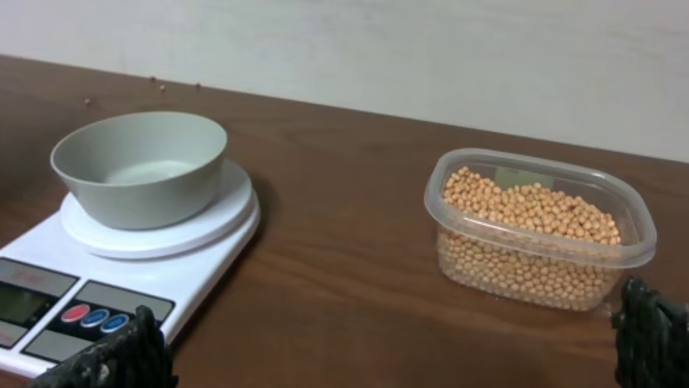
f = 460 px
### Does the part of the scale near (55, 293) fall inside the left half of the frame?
Yes

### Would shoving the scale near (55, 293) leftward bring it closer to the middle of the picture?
No

